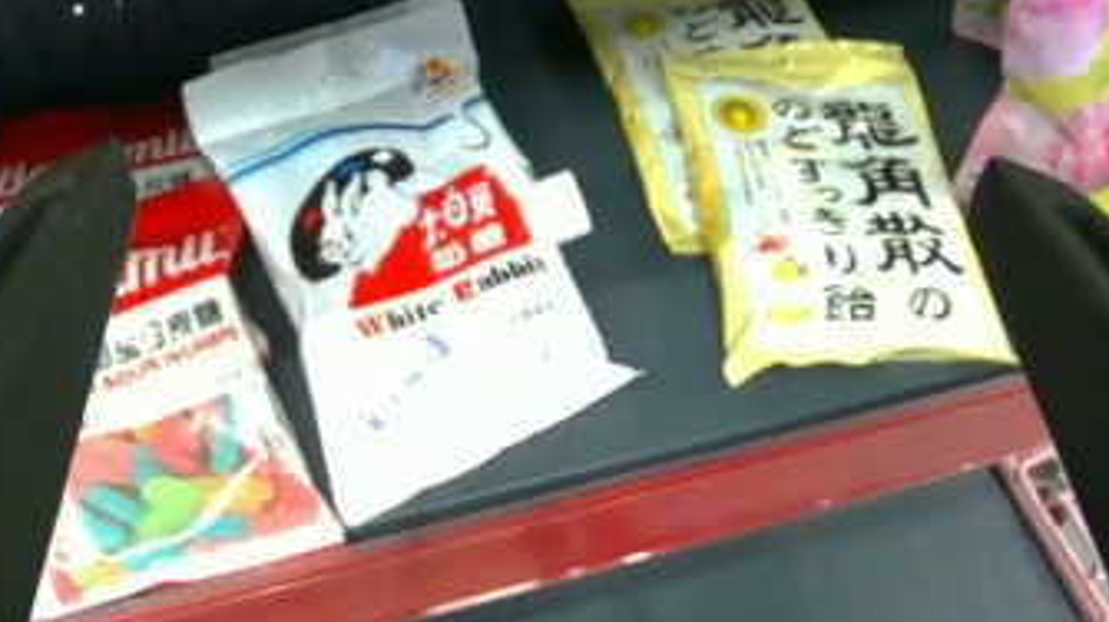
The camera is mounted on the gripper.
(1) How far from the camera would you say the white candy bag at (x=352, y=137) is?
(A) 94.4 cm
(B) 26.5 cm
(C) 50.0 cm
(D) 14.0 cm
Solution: (C) 50.0 cm
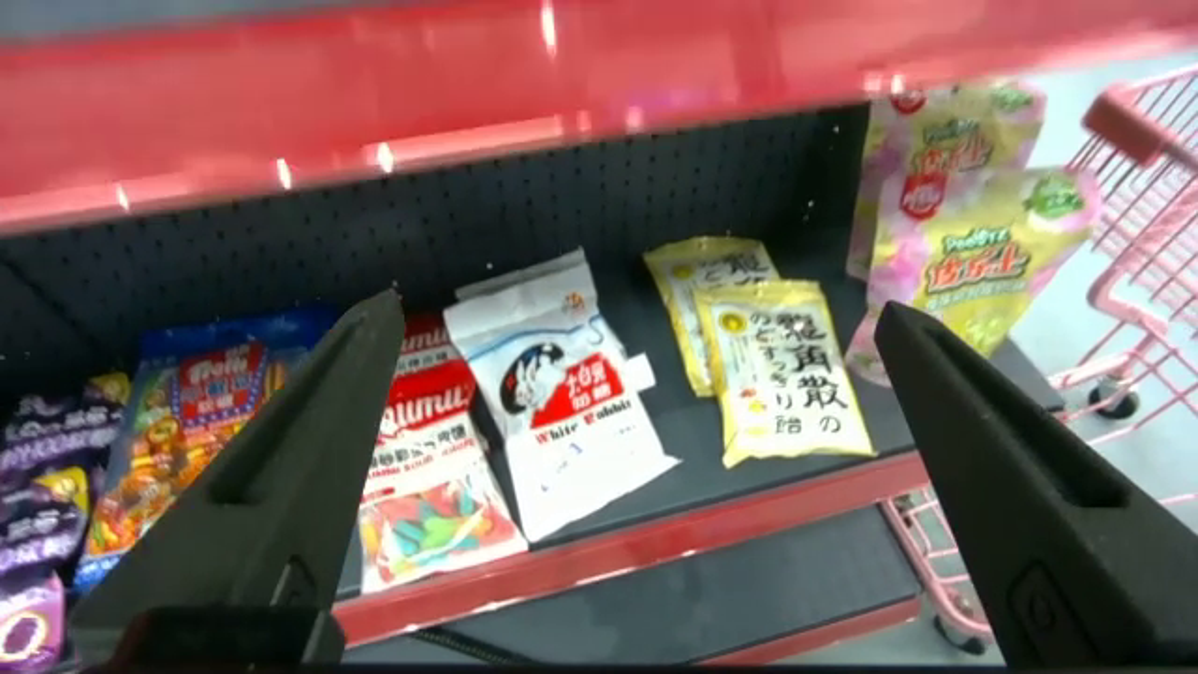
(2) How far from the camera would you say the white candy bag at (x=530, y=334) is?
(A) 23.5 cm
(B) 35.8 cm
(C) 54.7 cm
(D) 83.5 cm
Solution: (C) 54.7 cm
